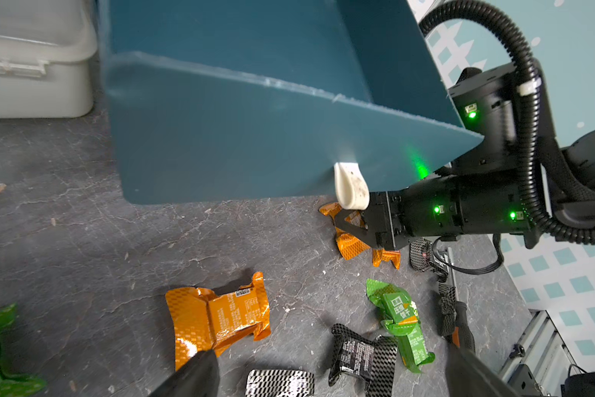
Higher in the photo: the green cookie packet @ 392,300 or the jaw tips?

The green cookie packet @ 392,300 is higher in the photo.

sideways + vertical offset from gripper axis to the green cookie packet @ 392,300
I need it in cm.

To center the green cookie packet @ 392,300 on the tool axis, the gripper moves 8.0 cm right and 13.8 cm down.

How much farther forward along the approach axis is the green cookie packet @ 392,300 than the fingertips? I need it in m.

To be level with the green cookie packet @ 392,300, the gripper must still advance 0.183 m.

